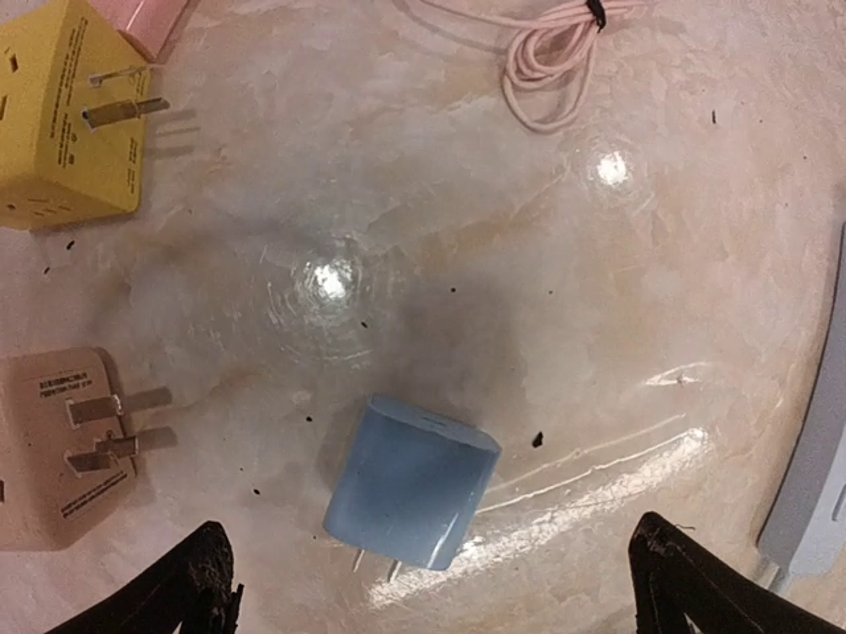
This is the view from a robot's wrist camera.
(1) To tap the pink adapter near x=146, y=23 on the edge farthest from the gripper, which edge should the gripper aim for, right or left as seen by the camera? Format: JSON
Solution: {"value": "left"}
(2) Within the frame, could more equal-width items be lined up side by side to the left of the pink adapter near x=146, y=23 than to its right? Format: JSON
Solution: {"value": "no"}
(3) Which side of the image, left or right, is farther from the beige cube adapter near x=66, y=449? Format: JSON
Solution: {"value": "right"}
